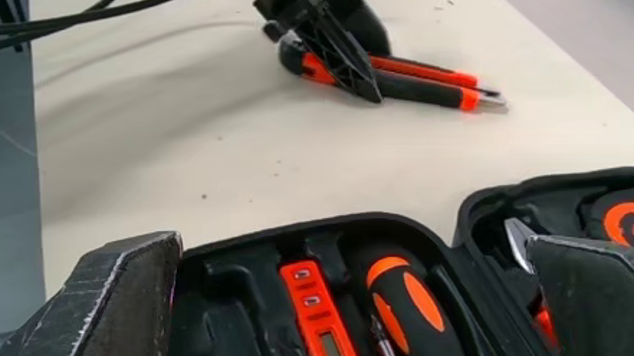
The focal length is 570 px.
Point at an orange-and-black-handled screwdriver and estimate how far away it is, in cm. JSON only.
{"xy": [416, 322], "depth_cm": 22.8}
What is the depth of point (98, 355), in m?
0.063
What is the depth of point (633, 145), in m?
0.343
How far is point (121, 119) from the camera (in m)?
0.334
